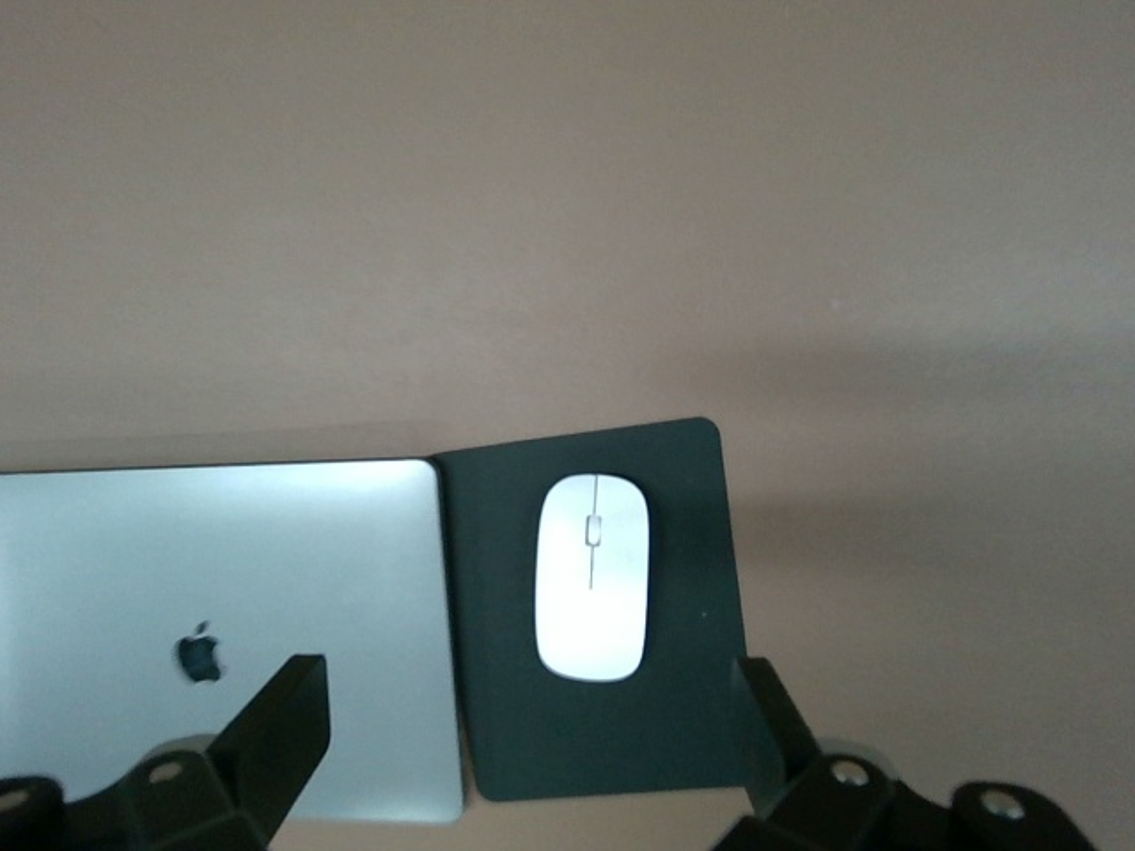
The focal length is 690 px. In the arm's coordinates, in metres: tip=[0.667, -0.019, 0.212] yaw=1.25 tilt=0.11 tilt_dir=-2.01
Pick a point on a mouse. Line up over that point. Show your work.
Mouse: pixel (593, 539)
Spot straight below the gripper: (594, 524)
Offset right in the image ~ -0.001 m
Offset up in the image ~ -0.008 m
Image right, in the arm's axes = (cos(yaw), sin(yaw)) = (cos(1.25), sin(1.25)) = (0.315, 0.949)
Image up, in the arm's axes = (-sin(yaw), cos(yaw)) = (-0.949, 0.315)
Move = offset right * image right + offset up * image up = -0.001 * (0.315, 0.949) + (-0.008) * (-0.949, 0.315) = (0.007, -0.003) m
New position = tip + move = (0.667, -0.019) + (0.007, -0.003) = (0.674, -0.022) m
Distance to move = sqrt(0.007**2 + (-0.003)**2) = 0.008 m
Lined up already (within 0.02 m)? 0.008 < 0.02, so yes
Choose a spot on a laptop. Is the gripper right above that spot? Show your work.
Laptop: pixel (164, 589)
Spot straight below the gripper: (594, 524)
Offset right in the image ~ -0.248 m
Offset up in the image ~ -0.039 m
Image right, in the arm's axes = (cos(yaw), sin(yaw)) = (cos(1.25), sin(1.25)) = (0.315, 0.949)
Image up, in the arm's axes = (-sin(yaw), cos(yaw)) = (-0.949, 0.315)
Move = offset right * image right + offset up * image up = -0.248 * (0.315, 0.949) + (-0.039) * (-0.949, 0.315) = (-0.041, -0.248) m
New position = tip + move = (0.667, -0.019) + (-0.041, -0.248) = (0.626, -0.267) m
Distance to move = sqrt((-0.041)**2 + (-0.248)**2) = 0.251 m
Lined up (within 0.02 m)? 0.251 >= 0.02, so no
